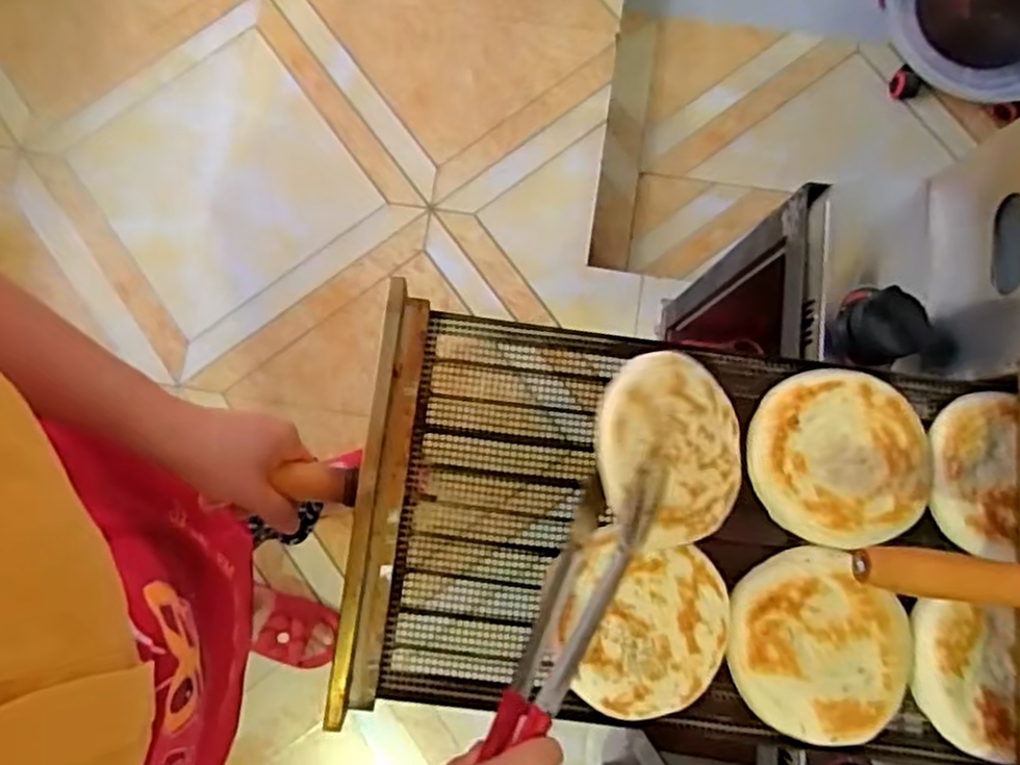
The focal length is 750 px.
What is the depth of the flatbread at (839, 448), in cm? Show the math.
Edges: (744, 459), (931, 459)
True size ≈ 13.5 cm
Size in pixels = 931 - 744 = 187 px
Distance = focal length × true size / size in pixels = 750 × 13.5 / 187 = 54.1 cm
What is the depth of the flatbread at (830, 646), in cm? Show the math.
Edges: (819, 547), (819, 746)
True size ≈ 13.7 cm
Size in pixels = 746 - 547 = 199 px
Distance = focal length × true size / size in pixels = 750 × 13.7 / 199 = 51.6 cm
